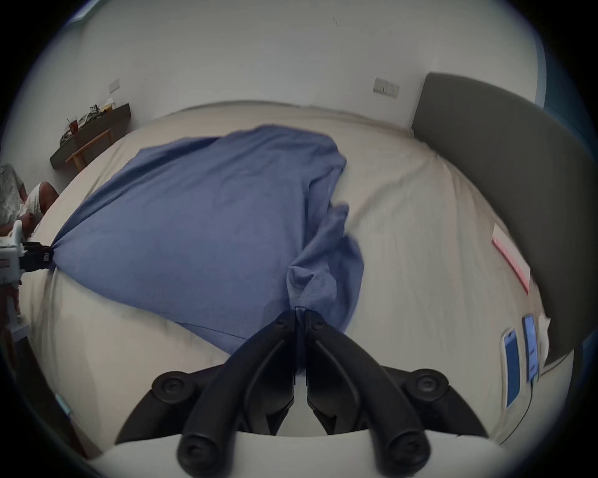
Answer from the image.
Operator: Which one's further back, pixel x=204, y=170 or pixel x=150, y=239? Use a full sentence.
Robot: Comparing pixel x=150, y=239 and pixel x=204, y=170, the more distant object is pixel x=204, y=170.
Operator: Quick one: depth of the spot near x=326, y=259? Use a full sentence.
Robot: The spot near x=326, y=259 has a depth from the camera of 188mm.
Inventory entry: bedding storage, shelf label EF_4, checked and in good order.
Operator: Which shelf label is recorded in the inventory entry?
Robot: EF_4
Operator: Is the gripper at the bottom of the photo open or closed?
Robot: The gripper is closed, with its fingertips together on the fabric.
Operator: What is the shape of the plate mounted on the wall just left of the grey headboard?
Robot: Rectangular
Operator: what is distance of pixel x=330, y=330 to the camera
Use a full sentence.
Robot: The distance between the lens and pixel x=330, y=330 is 85mm.
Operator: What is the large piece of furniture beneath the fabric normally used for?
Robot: Sleeping or resting
